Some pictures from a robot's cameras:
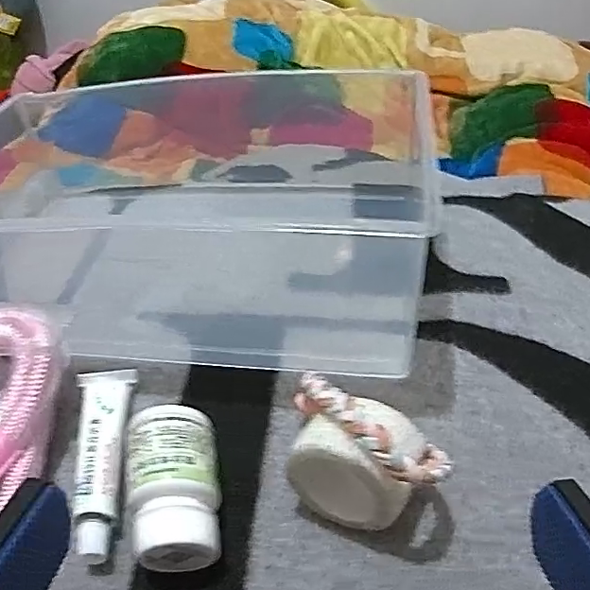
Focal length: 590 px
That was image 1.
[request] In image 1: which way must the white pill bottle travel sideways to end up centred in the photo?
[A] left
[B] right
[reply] B
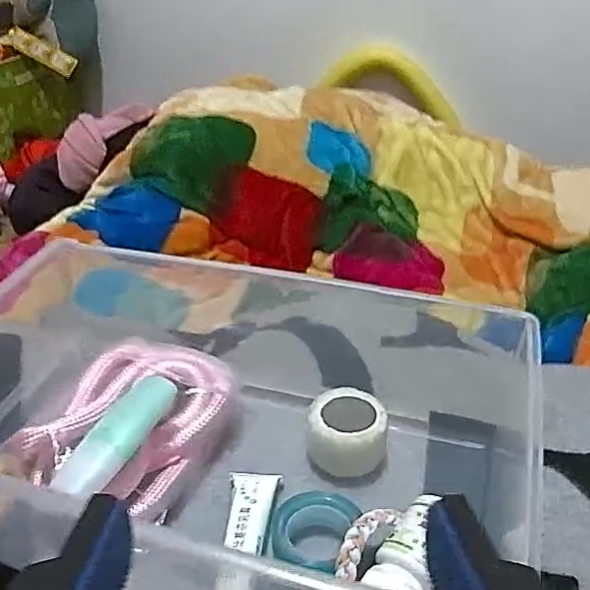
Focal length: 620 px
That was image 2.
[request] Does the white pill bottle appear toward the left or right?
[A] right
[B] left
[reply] A
